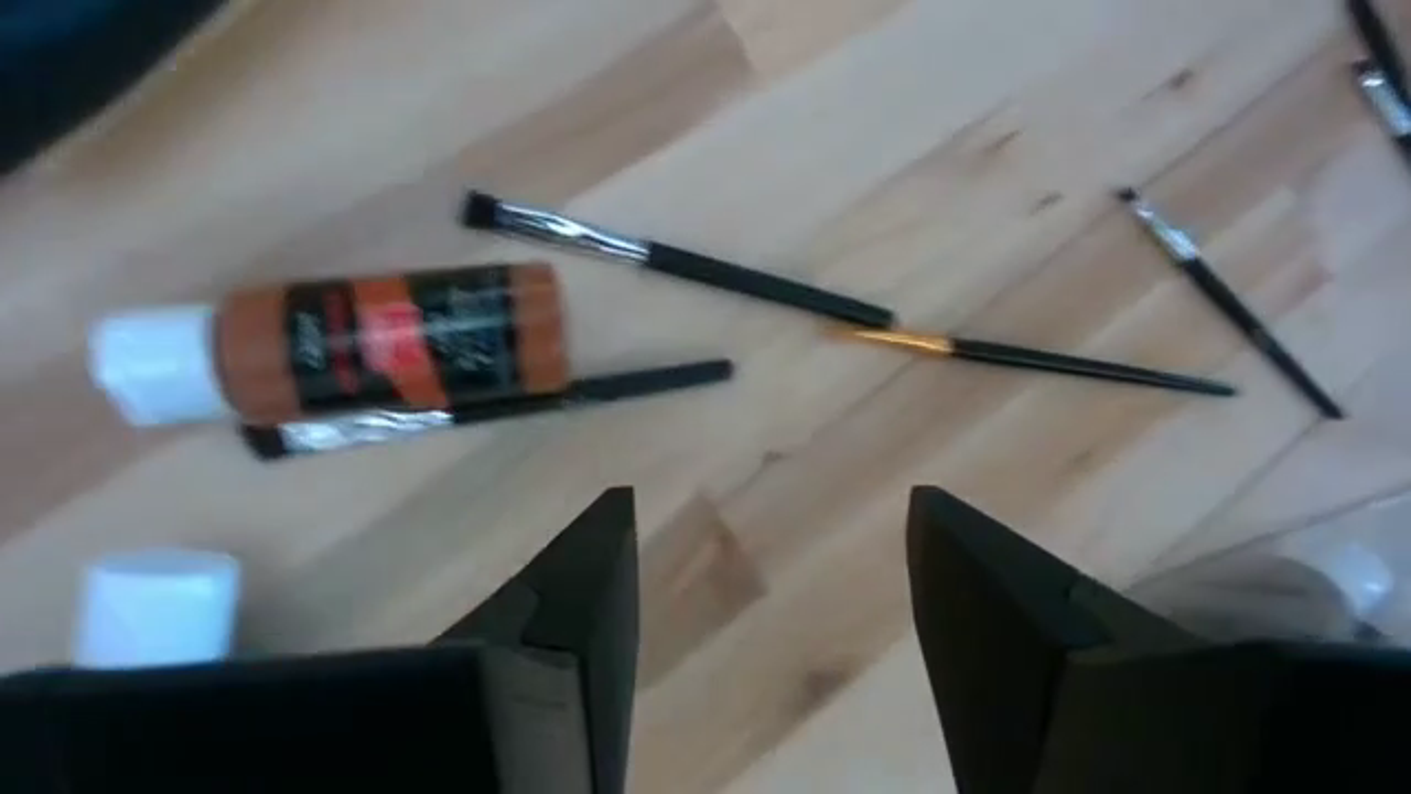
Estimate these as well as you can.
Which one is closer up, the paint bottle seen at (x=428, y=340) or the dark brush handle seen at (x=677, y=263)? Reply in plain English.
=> The paint bottle is nearer the lens.
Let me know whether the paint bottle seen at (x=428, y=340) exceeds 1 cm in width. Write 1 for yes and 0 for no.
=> 1
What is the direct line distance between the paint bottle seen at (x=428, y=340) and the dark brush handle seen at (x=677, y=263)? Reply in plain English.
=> roughly 7.6 cm
